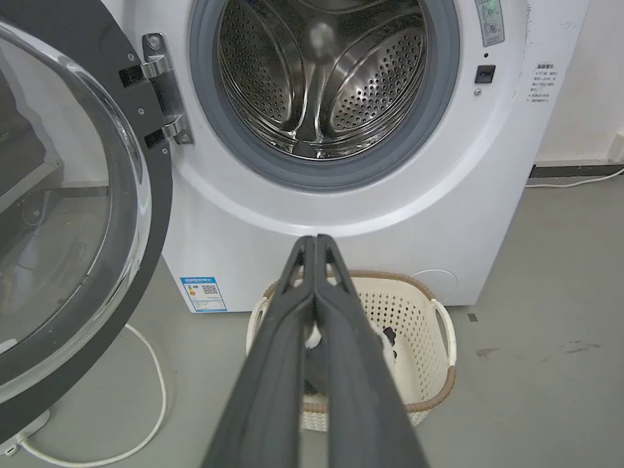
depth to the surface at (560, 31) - 13.2 inches
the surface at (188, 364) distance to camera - 25.0 inches
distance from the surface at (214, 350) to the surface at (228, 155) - 15.9 inches
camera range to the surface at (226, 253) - 22.7 inches
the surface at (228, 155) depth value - 18.7 inches
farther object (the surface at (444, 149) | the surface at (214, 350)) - The surface at (214, 350)
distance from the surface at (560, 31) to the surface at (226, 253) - 22.4 inches
